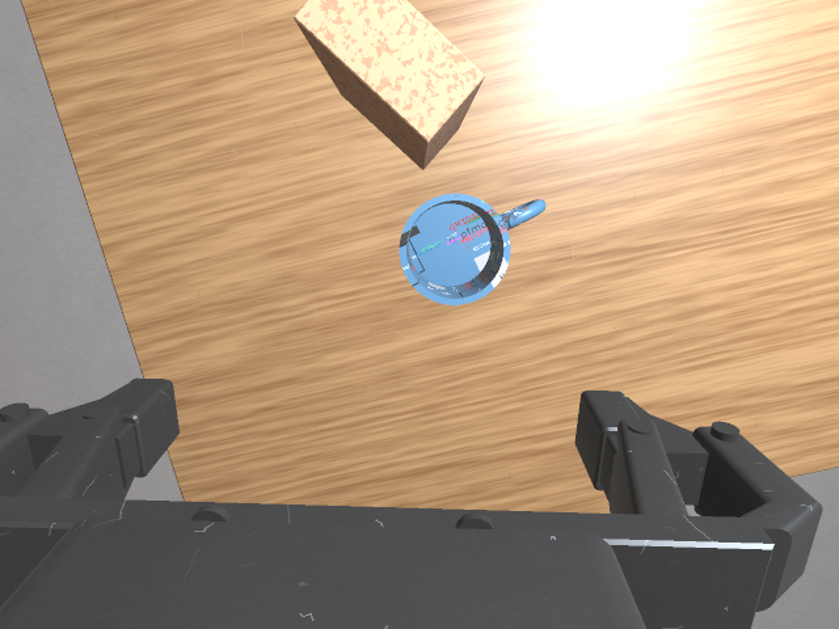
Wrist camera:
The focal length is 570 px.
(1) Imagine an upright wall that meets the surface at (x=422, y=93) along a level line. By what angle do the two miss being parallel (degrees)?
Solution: 90
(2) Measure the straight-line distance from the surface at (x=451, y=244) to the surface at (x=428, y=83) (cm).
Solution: 19.9
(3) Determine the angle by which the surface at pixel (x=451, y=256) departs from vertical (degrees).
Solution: 90
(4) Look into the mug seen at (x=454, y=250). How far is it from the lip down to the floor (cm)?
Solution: 6.5
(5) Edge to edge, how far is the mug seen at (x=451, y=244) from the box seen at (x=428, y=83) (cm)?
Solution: 2.5
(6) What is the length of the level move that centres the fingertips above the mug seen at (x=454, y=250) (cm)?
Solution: 4.0
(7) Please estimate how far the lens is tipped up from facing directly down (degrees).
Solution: 10
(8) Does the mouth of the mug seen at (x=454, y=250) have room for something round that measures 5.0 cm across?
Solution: Yes.
